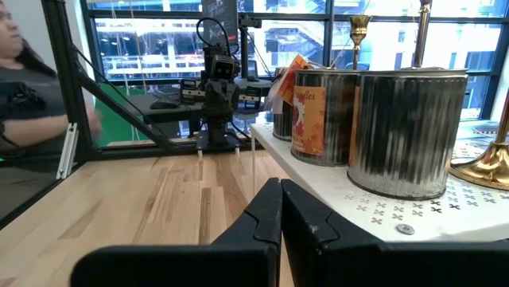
[INFO] the orange label at (308, 120) length estimate: 0.07 m
[INFO] camera proximity the cylindrical holder at (409, 100) vs the orange label at (308, 120): the cylindrical holder
[INFO] the orange label at (308, 120) to the cylindrical holder at (409, 100) dist: 0.10 m
